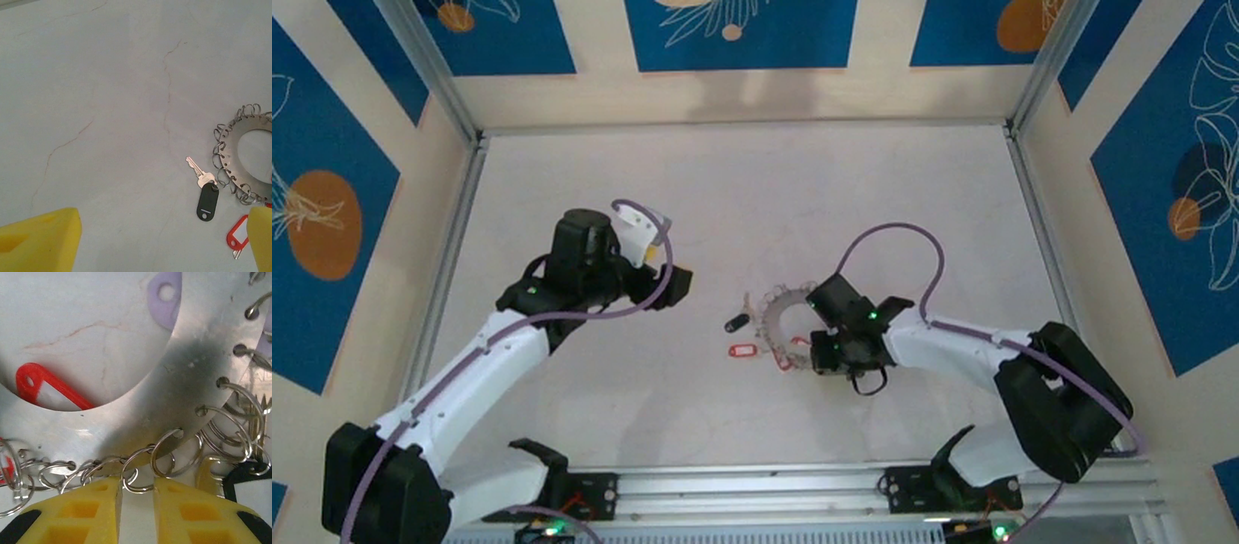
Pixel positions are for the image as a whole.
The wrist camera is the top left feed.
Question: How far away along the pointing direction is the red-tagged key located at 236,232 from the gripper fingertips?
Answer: 12.2 cm

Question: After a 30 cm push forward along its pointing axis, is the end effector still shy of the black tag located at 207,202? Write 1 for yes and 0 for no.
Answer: 0

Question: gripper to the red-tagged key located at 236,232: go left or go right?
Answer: right

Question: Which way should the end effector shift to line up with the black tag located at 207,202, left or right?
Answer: right

